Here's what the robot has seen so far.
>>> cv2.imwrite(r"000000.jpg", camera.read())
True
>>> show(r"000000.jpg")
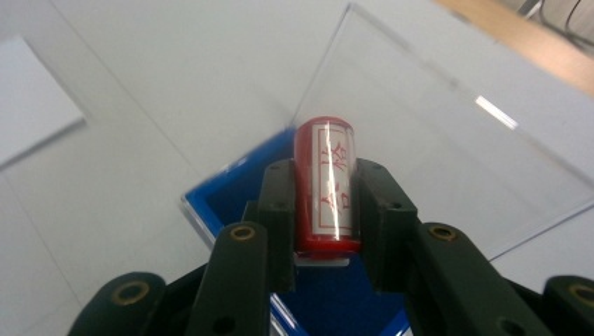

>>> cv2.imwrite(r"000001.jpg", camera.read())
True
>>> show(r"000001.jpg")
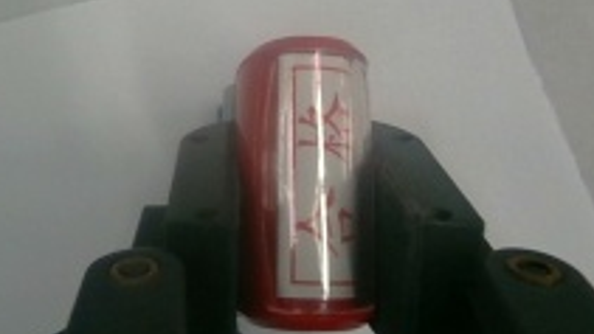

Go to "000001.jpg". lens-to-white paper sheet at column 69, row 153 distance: 12.3 cm
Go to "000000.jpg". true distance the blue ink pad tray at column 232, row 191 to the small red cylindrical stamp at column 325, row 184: 10.0 cm
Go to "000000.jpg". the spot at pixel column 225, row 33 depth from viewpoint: 26.7 cm
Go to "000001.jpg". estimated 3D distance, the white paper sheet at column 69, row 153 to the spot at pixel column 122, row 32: 2.8 cm
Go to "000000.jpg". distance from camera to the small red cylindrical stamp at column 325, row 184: 9.4 cm
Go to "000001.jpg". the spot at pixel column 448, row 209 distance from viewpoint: 7.9 cm
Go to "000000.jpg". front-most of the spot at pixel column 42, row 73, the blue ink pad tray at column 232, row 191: the blue ink pad tray at column 232, row 191
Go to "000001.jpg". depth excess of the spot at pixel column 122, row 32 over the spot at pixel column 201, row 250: 5.3 cm
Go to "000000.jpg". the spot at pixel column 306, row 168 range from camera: 9.7 cm
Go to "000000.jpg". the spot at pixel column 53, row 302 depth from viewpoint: 16.0 cm
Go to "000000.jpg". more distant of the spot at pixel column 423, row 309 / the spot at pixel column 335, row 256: the spot at pixel column 335, row 256
